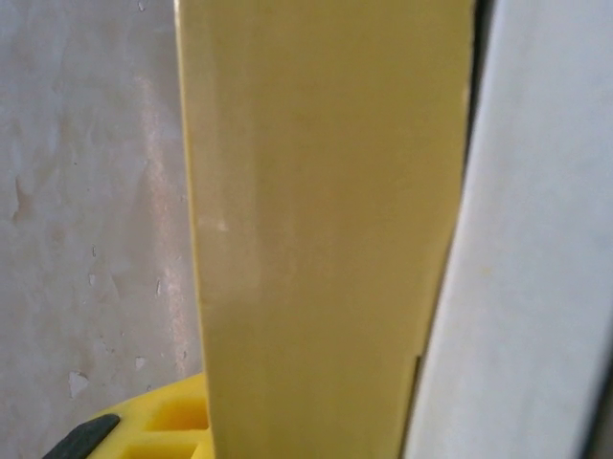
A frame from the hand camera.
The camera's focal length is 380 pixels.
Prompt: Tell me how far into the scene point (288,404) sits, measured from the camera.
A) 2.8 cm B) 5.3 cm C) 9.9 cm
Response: B)

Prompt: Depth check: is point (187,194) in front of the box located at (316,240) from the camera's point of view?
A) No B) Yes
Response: A)

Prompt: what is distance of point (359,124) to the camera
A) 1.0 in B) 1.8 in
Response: B)

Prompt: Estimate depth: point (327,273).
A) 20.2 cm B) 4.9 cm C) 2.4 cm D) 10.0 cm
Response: B)

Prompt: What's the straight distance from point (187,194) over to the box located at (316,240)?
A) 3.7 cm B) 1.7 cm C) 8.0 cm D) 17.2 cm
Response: D)

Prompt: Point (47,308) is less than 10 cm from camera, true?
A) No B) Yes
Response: A)

